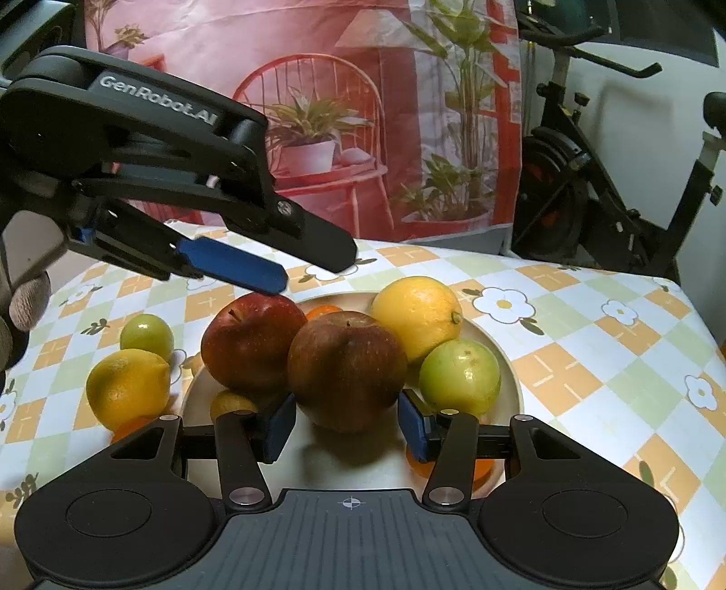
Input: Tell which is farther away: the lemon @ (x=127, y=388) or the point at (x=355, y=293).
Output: point at (x=355, y=293)
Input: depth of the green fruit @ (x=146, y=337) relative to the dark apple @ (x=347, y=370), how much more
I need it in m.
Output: 0.100
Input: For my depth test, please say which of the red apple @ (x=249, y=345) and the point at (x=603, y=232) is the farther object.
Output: point at (x=603, y=232)
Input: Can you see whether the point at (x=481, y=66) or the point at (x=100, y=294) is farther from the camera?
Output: point at (x=481, y=66)
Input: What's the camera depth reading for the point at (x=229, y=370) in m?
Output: 0.183
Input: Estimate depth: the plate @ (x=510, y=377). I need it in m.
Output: 0.170
